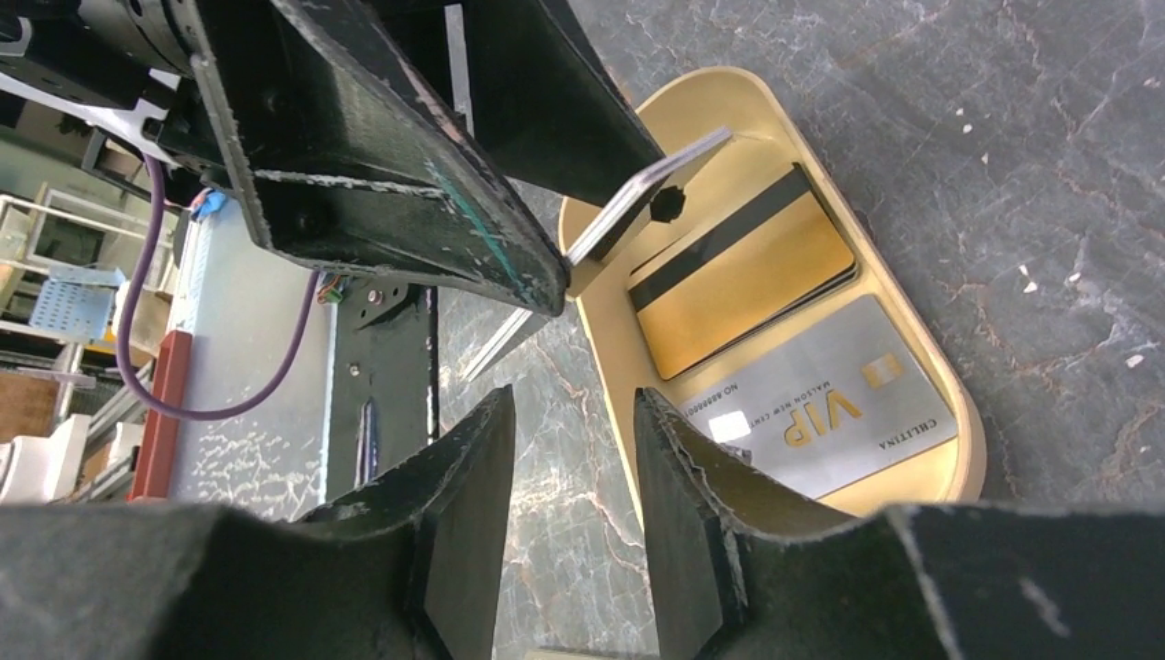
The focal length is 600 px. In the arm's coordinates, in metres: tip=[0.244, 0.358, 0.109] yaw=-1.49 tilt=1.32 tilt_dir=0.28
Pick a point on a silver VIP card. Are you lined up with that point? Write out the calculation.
Silver VIP card: pixel (831, 409)
Going straight down, the gripper lands at: (742, 450)
Gap right in the picture ≈ 0.036 m
Gap up in the picture ≈ 0.009 m
Picture right, in the arm's axes = (cos(yaw), sin(yaw)) = (cos(-1.49), sin(-1.49)) = (0.081, -0.997)
Picture up, in the arm's axes = (-sin(yaw), cos(yaw)) = (0.997, 0.081)
Move = gap right * picture right + gap up * picture up = 0.036 * (0.081, -0.997) + 0.009 * (0.997, 0.081) = (0.012, -0.035) m
Goal = tip + move = (0.244, 0.358) + (0.012, -0.035) = (0.256, 0.323) m
Distance to move = sqrt(0.012^2 + (-0.035)^2) = 0.037 m
Lined up (within 0.02 m)? 0.037 >= 0.02, so no
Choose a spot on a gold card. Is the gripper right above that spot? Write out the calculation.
Gold card: pixel (759, 261)
Going straight down, the gripper lands at: (742, 450)
Gap right in the picture ≈ 0.020 m
Gap up in the picture ≈ 0.069 m
Picture right, in the arm's axes = (cos(yaw), sin(yaw)) = (cos(-1.49), sin(-1.49)) = (0.081, -0.997)
Picture up, in the arm's axes = (-sin(yaw), cos(yaw)) = (0.997, 0.081)
Move = gap right * picture right + gap up * picture up = 0.020 * (0.081, -0.997) + 0.069 * (0.997, 0.081) = (0.070, -0.014) m
Goal = tip + move = (0.244, 0.358) + (0.070, -0.014) = (0.314, 0.344) m
Distance to move = sqrt(0.070^2 + (-0.014)^2) = 0.071 m
Lined up (within 0.02 m)? 0.071 >= 0.02, so no
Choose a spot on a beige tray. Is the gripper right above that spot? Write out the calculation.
Beige tray: pixel (717, 96)
Going straight down, the gripper lands at: (742, 450)
Gap right in the picture ≈ 0.019 m, ignoring height (the point only appears left of the landing spot because of the viewpoint)
Gap up in the picture ≈ 0.134 m
Picture right, in the arm's axes = (cos(yaw), sin(yaw)) = (cos(-1.49), sin(-1.49)) = (0.081, -0.997)
Picture up, in the arm's axes = (-sin(yaw), cos(yaw)) = (0.997, 0.081)
Move = gap right * picture right + gap up * picture up = 0.019 * (0.081, -0.997) + 0.134 * (0.997, 0.081) = (0.135, -0.008) m
Goal = tip + move = (0.244, 0.358) + (0.135, -0.008) = (0.379, 0.350) m
Distance to move = sqrt(0.135^2 + (-0.008)^2) = 0.135 m
Lined up (within 0.02 m)? 0.135 >= 0.02, so no
